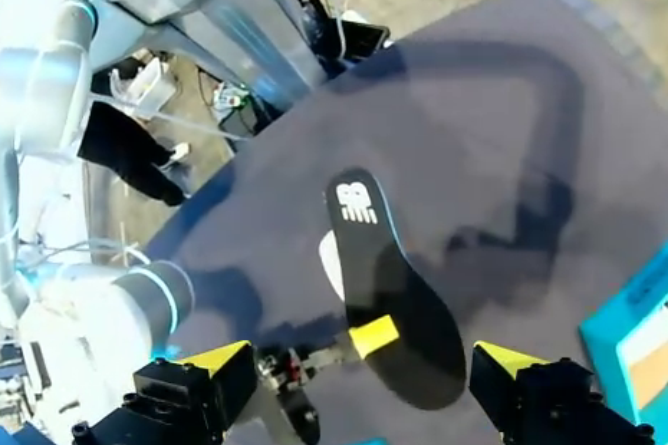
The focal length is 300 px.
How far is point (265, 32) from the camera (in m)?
0.637
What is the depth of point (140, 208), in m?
1.714
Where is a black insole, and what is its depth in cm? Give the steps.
Pixel: (421, 368)
Edge pixels: (346, 315), (419, 275)
Span in pixels = √((419 - 346)² + (315 - 275)²) = 83 px
Real span ≈ 7.6 cm
Depth = focal length · real span / span in pixels = 300 · 7.6 / 83 = 27.5 cm
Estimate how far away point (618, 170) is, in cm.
41.2
